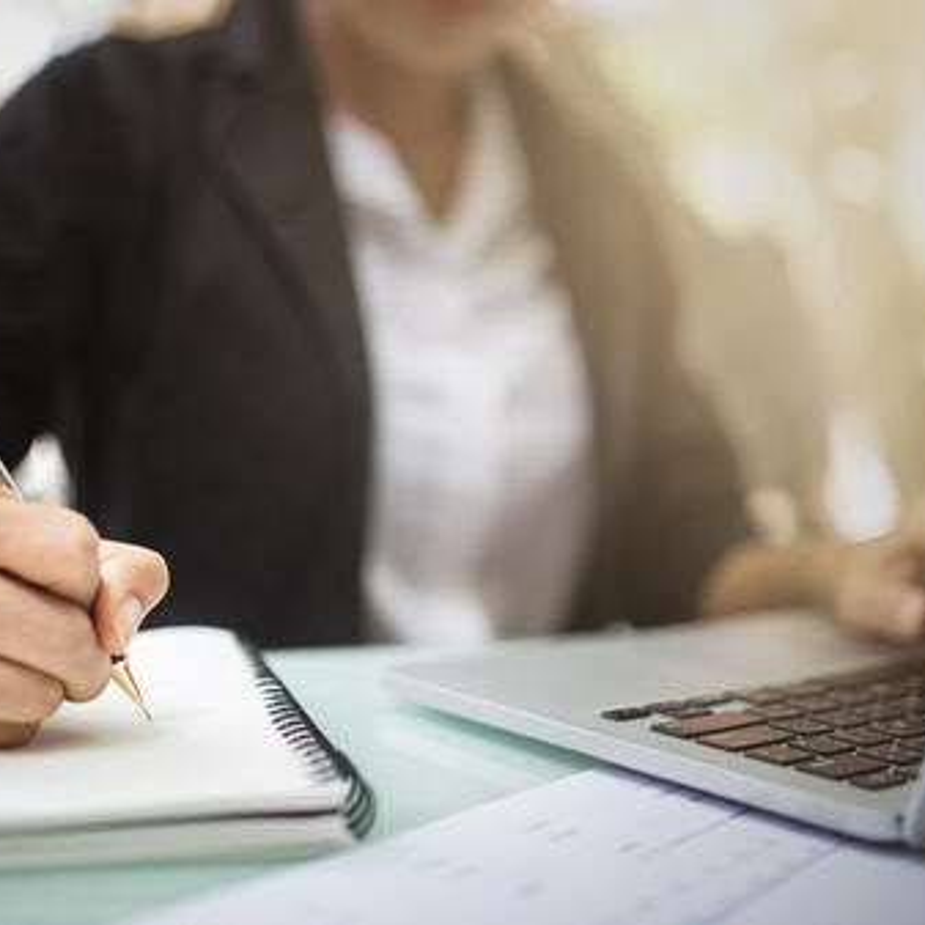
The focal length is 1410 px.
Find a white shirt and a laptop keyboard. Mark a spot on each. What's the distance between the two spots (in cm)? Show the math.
White shirt: at (465, 396), depth ≈ 97.8 cm
Laptop keyboard: at (819, 720), depth ≈ 50.3 cm
Difference in the image plane ≈ 17.0 cm
Depth difference = 97.8 - 50.3 = 47.5 cm
Straight-line distance = sqrt(difference in the image plane^2 + depth difference^2) = sqrt(17.0^2 + 47.5^2) = 50.5 cm
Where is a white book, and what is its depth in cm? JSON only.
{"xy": [94, 780], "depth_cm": 40.2}
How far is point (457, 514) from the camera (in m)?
0.98
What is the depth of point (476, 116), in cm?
111.7
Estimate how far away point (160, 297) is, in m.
0.90
